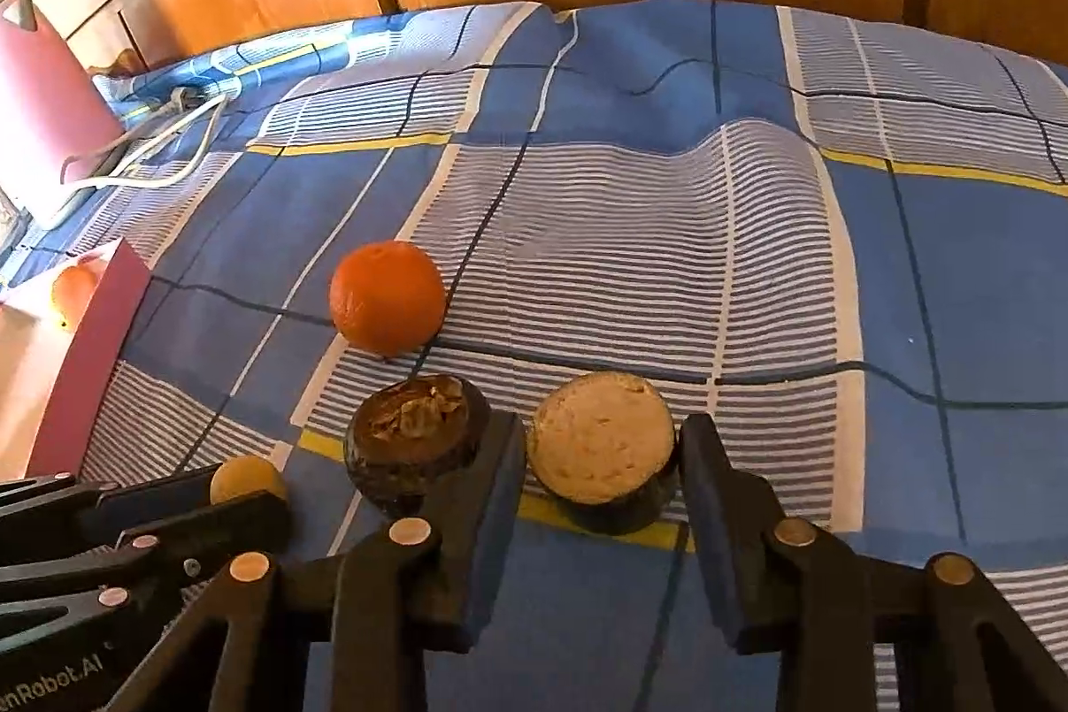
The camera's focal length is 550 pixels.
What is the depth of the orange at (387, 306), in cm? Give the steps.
Physical size: about 3.7 cm
Endpoints: (387, 241), (387, 356)
Size in pixels = 356 - 241 = 115 px
Distance from the camera = focal length * physical size / size in pixels = 550 * 3.7 / 115 = 17.7 cm
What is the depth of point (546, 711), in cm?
9.6
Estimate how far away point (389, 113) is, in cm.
27.6
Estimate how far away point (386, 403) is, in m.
0.139
